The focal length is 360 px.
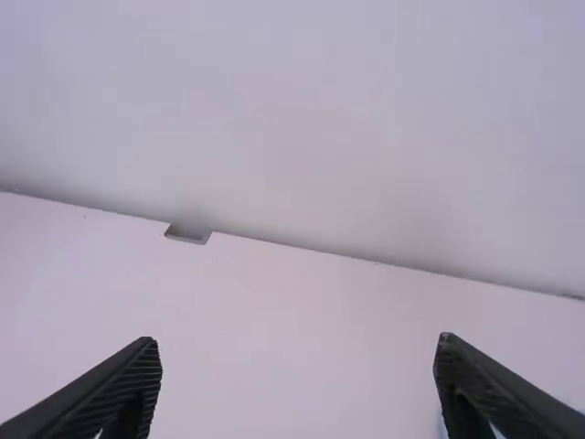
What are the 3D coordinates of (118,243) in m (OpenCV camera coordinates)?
(-0.251, 0.029, 0.510)

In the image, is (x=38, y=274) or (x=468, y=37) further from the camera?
(x=38, y=274)

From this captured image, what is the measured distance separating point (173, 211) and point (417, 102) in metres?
0.386

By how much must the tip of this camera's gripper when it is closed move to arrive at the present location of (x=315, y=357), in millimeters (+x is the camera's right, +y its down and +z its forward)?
(24, 115, 308)

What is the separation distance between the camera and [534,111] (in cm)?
37.4

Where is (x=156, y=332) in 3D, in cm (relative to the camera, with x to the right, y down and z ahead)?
(-15.7, 12.5, 40.9)

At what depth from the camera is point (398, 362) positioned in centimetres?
40.7

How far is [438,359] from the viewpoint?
3.64 inches

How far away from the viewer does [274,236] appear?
21.88 inches

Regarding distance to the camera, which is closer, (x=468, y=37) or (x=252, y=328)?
(x=468, y=37)

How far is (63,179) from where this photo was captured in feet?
1.866

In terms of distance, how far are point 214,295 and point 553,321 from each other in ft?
1.463

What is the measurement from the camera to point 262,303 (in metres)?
0.454

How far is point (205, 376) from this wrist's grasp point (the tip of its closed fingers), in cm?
32.2

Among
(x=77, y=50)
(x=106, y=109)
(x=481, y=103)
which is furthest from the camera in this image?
(x=106, y=109)

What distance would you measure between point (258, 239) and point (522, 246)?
37.6 cm

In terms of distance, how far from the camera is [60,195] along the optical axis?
59.0 centimetres

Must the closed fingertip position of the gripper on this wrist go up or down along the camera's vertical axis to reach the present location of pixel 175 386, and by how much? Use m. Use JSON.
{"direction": "down", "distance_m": 0.132}

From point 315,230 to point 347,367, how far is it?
0.668 feet

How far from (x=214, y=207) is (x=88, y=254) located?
0.184 meters

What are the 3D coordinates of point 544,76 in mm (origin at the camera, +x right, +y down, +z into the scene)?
(249, -147, 353)

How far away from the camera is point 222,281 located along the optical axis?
1.557ft

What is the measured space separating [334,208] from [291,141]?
113 millimetres

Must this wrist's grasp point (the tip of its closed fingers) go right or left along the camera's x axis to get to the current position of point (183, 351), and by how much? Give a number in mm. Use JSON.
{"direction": "left", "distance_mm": 123}

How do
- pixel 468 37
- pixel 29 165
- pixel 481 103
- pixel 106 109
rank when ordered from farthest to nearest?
pixel 29 165
pixel 106 109
pixel 481 103
pixel 468 37

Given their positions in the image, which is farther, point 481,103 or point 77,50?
point 77,50

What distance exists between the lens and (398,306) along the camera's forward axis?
46.7 centimetres
